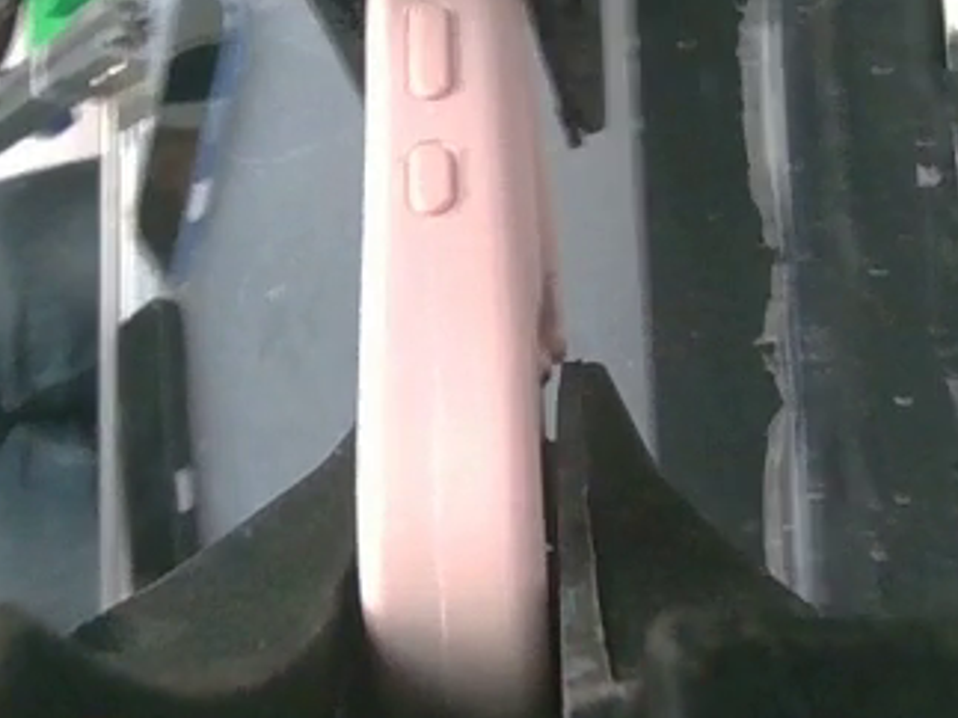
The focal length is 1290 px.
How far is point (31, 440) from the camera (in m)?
1.07
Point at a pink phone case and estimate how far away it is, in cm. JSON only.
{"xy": [458, 330], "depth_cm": 9.0}
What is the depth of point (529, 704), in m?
0.08
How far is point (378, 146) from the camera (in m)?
0.10
